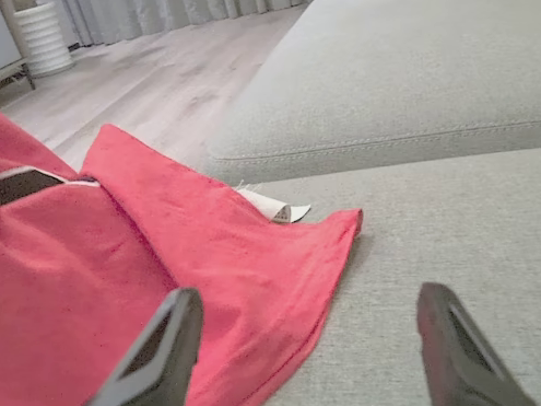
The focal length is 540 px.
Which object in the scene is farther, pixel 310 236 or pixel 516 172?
pixel 516 172

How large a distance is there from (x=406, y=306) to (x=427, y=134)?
0.34m

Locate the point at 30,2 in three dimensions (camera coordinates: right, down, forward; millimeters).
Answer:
(-1348, -1117, 3232)

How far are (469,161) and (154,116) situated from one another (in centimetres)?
176.7

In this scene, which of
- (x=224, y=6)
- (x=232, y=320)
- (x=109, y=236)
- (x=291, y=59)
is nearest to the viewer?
(x=232, y=320)

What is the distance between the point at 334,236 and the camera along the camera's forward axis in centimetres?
28.4

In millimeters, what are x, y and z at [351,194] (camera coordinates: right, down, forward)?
(54, -5, 357)

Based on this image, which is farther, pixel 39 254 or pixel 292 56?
pixel 292 56

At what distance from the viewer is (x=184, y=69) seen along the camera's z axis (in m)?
2.62

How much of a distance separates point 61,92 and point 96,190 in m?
2.69

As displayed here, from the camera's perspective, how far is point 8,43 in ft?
9.24

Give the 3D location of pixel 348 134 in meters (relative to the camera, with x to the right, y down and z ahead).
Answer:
(0.081, -0.070, 0.566)

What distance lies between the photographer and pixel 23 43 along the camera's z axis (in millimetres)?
2939

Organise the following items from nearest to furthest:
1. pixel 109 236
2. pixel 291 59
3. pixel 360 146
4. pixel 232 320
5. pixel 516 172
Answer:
pixel 232 320
pixel 109 236
pixel 516 172
pixel 360 146
pixel 291 59

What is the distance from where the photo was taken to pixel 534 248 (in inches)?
10.02

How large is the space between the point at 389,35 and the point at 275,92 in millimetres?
194

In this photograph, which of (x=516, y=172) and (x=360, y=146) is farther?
(x=360, y=146)

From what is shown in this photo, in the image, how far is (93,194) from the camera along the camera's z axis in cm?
27.1

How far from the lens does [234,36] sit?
3035mm

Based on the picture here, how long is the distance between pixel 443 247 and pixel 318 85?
414 mm

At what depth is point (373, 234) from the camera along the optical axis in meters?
0.30

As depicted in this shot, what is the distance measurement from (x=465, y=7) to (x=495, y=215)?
630 millimetres

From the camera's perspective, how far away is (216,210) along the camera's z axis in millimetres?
296
